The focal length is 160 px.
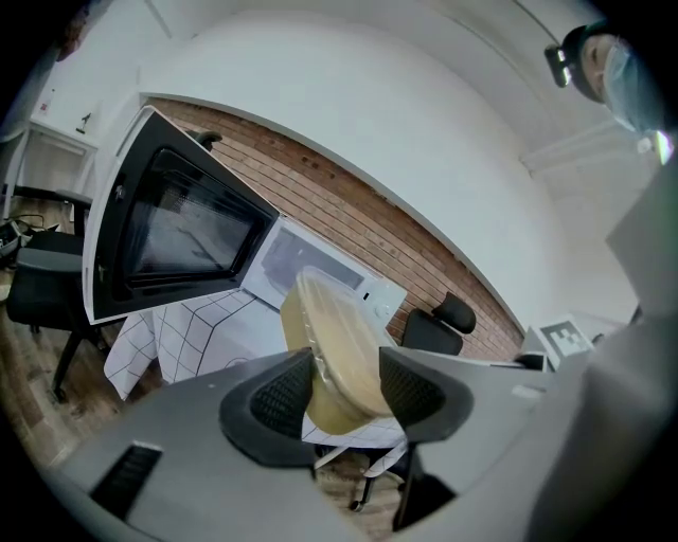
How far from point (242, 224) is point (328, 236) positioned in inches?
23.38

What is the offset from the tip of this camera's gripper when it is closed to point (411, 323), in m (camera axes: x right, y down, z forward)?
(0.404, 0.257, 0.751)

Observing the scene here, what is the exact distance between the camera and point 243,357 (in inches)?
9.47

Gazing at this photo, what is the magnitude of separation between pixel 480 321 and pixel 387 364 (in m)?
1.57

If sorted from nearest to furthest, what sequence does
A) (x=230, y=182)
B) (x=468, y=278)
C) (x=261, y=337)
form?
(x=230, y=182)
(x=261, y=337)
(x=468, y=278)

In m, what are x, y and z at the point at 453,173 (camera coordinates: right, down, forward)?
(0.684, -0.590, 0.760)

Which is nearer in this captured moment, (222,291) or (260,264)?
(222,291)

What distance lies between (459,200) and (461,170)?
210 millimetres

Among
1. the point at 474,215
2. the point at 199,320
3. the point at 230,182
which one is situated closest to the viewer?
the point at 230,182

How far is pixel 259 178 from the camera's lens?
79.5cm

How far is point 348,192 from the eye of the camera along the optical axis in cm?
85.7

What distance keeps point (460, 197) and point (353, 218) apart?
67.0 centimetres

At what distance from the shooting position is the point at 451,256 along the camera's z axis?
96.7cm

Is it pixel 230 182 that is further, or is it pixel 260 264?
pixel 260 264

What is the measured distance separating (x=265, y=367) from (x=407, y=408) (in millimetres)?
73

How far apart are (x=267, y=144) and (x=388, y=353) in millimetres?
1169

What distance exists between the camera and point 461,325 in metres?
0.82

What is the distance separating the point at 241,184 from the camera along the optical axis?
8.65 inches

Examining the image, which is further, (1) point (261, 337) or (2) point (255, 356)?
(1) point (261, 337)

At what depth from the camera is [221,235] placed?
10.44 inches

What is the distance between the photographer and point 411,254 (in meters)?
0.93

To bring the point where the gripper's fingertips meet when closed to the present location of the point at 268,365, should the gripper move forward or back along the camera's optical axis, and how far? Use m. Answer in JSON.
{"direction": "back", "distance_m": 0.046}

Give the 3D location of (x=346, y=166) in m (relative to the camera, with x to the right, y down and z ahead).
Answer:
(0.033, -0.550, 0.760)

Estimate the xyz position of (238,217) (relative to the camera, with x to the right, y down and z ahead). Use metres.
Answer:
(-0.201, -0.104, 0.276)

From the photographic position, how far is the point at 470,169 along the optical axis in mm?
766

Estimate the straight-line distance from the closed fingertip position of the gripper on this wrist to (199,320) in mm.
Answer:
300

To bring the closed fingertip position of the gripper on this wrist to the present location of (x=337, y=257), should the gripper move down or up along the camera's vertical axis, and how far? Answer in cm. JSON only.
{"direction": "up", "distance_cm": 8.8}
